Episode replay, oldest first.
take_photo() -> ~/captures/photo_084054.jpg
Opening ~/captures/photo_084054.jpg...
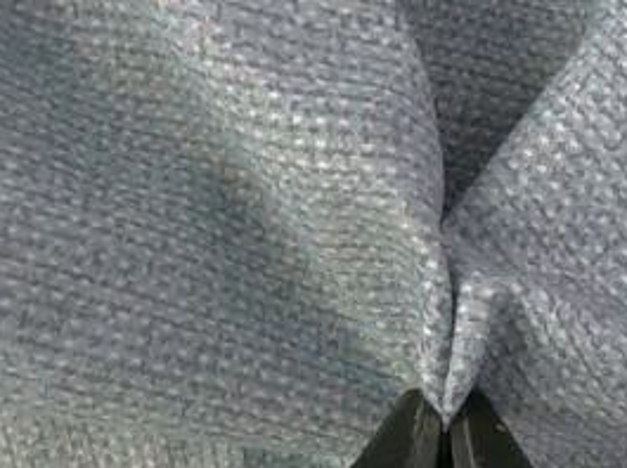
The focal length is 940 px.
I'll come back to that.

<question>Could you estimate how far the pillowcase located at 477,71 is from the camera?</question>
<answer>Roughly 16.0 centimetres.</answer>
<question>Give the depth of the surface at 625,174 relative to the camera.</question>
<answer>About 13.4 centimetres.</answer>
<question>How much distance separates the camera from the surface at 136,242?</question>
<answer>It's 15.3 centimetres away.</answer>
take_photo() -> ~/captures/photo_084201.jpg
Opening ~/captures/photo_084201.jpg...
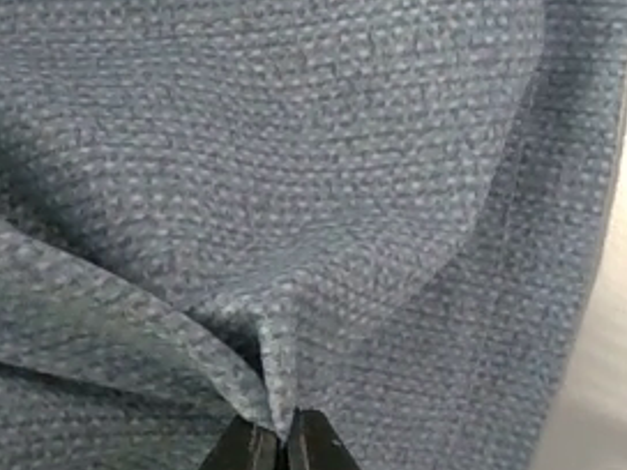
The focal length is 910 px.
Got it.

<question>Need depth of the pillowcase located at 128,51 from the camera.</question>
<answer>That's 16.3 centimetres.</answer>
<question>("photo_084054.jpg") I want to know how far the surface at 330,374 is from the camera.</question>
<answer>14.8 centimetres from the camera.</answer>
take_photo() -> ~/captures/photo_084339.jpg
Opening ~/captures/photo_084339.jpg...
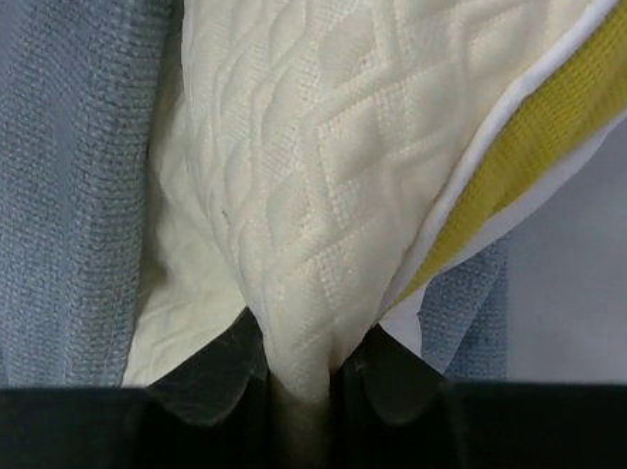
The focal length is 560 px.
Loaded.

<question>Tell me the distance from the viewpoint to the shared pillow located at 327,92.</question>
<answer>9.8 centimetres from the camera.</answer>
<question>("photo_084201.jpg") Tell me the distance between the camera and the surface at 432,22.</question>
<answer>Maybe 16.7 centimetres.</answer>
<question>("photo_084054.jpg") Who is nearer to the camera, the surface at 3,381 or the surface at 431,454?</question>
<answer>Looks like the surface at 431,454.</answer>
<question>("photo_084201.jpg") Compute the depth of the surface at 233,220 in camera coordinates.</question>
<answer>15.7 centimetres.</answer>
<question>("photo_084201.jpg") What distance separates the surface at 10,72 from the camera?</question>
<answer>It's roughly 15.6 centimetres from the lens.</answer>
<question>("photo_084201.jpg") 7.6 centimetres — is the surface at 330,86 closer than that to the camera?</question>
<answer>No.</answer>
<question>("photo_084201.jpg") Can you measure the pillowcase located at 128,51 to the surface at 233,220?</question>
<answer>Estimated: 3.6 centimetres.</answer>
